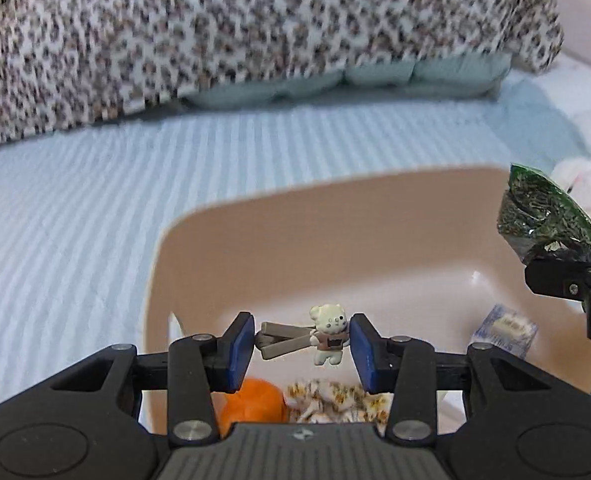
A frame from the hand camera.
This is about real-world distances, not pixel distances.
Compute the norm of the vector from the spot at pixel (242, 62) to the spot at pixel (549, 158). Answer in a sentence.
From the spot at pixel (242, 62) to the spot at pixel (549, 158) it is 54.8 cm.
Depth reading at the spot at pixel (272, 233)? Answer in a sentence.
The spot at pixel (272, 233) appears at a camera distance of 27.4 cm.
Work out how far the spot at pixel (242, 62) is from the camera's viewpoint. Answer in a sentence.
By my estimate, the spot at pixel (242, 62) is 57.0 cm from the camera.
Depth to the spot at pixel (422, 208), please. Answer in a sentence.
The spot at pixel (422, 208) is at a depth of 28.9 cm.
For this image, is the camera closer to the spot at pixel (14, 378) or not, when compared with the spot at pixel (549, 158)?
yes
What is the depth value of the spot at pixel (124, 76)? Answer in a sentence.
The spot at pixel (124, 76) sits 54.5 cm from the camera.
Are the camera and the spot at pixel (281, 416) more than 15 cm apart?
yes
